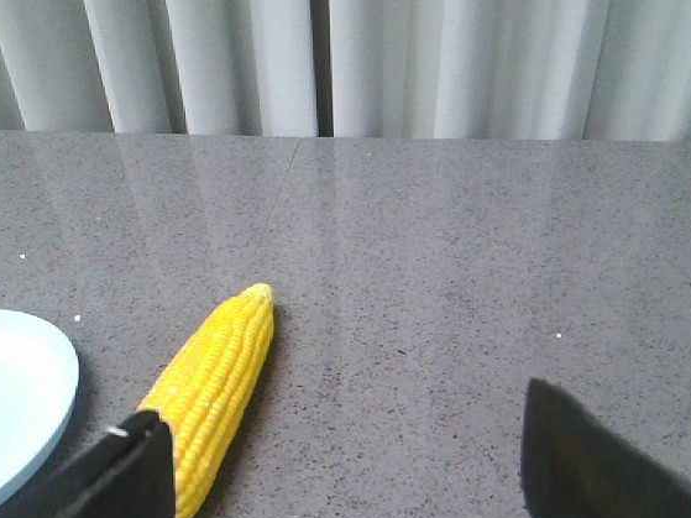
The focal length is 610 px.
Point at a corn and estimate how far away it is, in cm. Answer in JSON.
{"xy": [202, 392], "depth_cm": 31.3}
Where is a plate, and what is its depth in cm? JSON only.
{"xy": [12, 364], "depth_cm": 39.2}
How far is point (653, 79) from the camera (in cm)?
64.9
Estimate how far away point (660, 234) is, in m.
0.504
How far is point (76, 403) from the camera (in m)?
0.369
